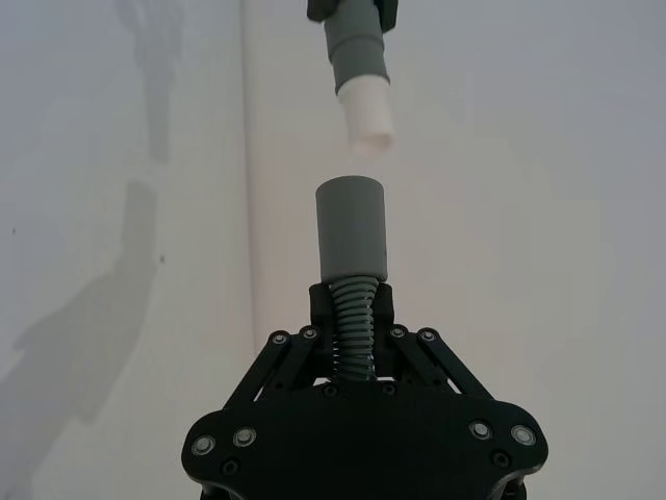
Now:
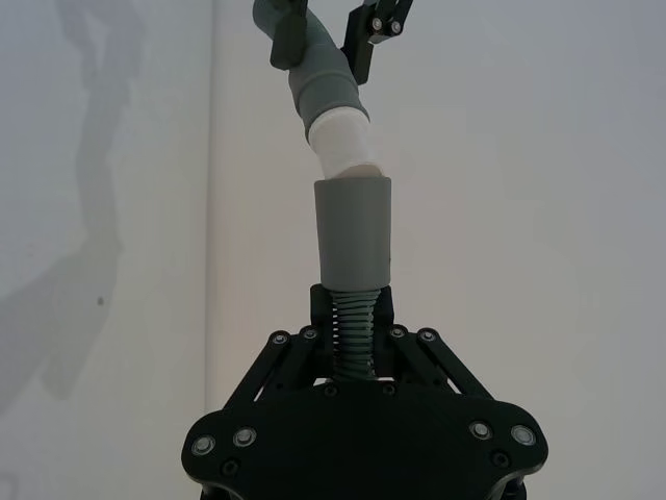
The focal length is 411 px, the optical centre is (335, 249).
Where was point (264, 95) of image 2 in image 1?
[292, 77]
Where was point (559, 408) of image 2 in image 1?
[599, 362]
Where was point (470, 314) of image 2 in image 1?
[504, 273]
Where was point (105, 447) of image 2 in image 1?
[176, 387]
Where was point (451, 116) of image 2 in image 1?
[474, 81]
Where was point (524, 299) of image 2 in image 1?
[558, 256]
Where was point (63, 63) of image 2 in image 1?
[121, 46]
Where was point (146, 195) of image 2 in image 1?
[195, 166]
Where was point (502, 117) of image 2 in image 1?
[525, 78]
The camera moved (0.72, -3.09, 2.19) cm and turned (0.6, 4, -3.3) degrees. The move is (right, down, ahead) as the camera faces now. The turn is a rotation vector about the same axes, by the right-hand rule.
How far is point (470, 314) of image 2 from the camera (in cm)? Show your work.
Same point in image 1: (504, 273)
Lens distortion: small
Without the rotation = (504, 273) rotated by (-0.6, -4, 3.3) degrees = (470, 285)
Disparity in y = 285 - 314 = -29 px
Pixels from centre = 285 - 249 = 36 px
Depth = (focal length * move down - pixels from centre * move ahead) / disparity = (411 * (-3.09) - 36 * 2.19) / (-29) = (-1269.99 - 78.84) / (-29) = -1348.83 / (-29) = 46.5 cm
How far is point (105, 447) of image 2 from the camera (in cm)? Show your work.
Same point in image 1: (176, 387)
Lens distortion: small
Without the rotation = (176, 387) rotated by (-0.6, -4, 3.3) degrees = (133, 386)
Disparity in y = 386 - 447 = -61 px
Pixels from centre = 386 - 249 = 137 px
Depth = (focal length * move down - pixels from centre * move ahead) / disparity = (411 * (-3.09) - 137 * 2.19) / (-61) = (-1269.99 - 300.03) / (-61) = -1570.02 / (-61) = 25.7 cm
